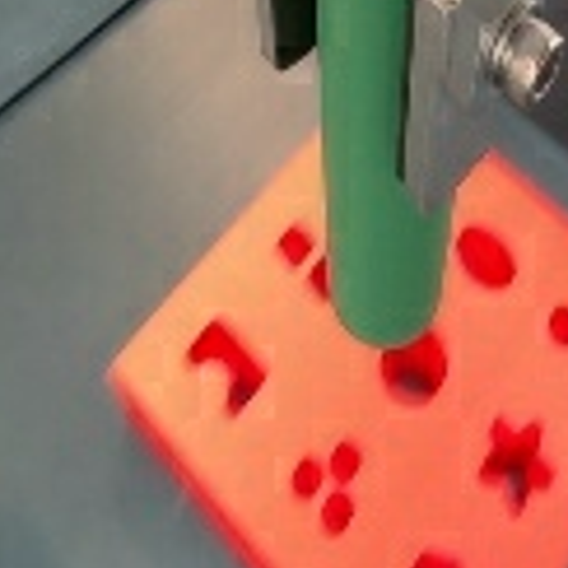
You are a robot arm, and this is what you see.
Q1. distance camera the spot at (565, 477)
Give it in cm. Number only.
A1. 36.2

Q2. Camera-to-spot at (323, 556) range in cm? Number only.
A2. 35.4

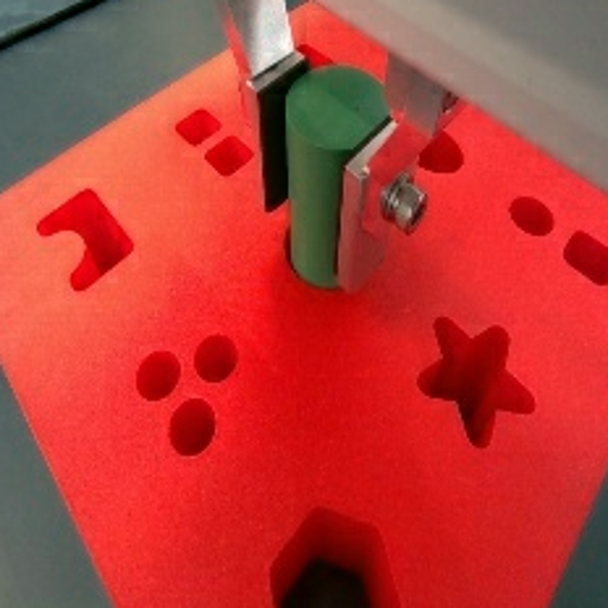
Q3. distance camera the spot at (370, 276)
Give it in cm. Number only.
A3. 15.8

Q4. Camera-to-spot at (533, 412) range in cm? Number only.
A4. 13.2

